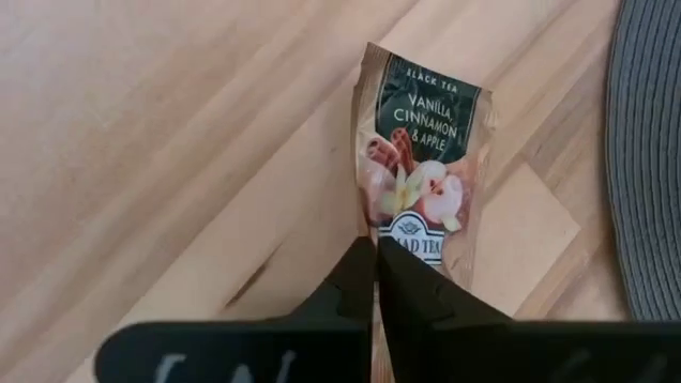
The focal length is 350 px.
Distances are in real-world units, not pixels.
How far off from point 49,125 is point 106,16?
34 millimetres

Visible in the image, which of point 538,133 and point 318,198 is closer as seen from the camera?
point 318,198

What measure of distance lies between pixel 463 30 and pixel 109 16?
0.113 meters

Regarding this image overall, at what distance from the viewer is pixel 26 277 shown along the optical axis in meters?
0.097

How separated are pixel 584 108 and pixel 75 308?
0.638 feet

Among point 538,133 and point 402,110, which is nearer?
point 402,110

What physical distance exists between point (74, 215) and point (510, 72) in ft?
0.504

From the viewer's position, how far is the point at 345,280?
0.242ft

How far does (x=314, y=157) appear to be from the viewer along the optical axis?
0.115 meters

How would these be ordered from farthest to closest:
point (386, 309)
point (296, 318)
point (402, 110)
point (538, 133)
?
point (538, 133) → point (402, 110) → point (386, 309) → point (296, 318)

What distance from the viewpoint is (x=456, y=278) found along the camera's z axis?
0.412ft

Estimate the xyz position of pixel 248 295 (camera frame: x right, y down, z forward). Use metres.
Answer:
(-0.030, 0.034, 0.112)

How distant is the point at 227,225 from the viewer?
0.358 ft

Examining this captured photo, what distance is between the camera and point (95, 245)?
10.0 cm

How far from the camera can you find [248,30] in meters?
0.107

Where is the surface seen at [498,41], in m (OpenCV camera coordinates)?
(0.059, -0.056, 0.129)

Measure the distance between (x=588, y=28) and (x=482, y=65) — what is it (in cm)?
5.3

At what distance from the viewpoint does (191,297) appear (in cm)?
10.8

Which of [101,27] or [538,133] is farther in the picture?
[538,133]

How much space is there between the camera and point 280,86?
110 millimetres

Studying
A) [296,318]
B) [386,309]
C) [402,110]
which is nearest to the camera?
[296,318]

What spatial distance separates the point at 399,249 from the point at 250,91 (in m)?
0.066

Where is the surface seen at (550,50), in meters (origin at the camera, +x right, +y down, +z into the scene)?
(0.083, -0.056, 0.135)
